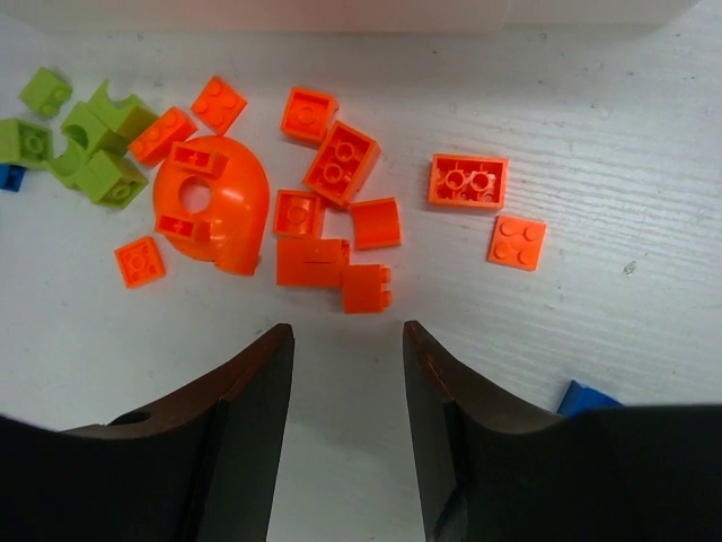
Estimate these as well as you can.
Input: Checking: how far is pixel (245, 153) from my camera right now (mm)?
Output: From the viewpoint of this photo, pixel (245, 153) is 162 mm away.
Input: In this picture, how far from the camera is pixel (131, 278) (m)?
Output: From the lens, pixel (131, 278) is about 0.171 m away.
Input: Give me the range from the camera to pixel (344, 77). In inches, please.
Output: The camera is separated from pixel (344, 77) by 6.2 in.
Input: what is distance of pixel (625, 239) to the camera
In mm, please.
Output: The range from the camera to pixel (625, 239) is 145 mm.
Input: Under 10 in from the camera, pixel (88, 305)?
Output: Yep.
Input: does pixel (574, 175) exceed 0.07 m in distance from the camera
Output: Yep.
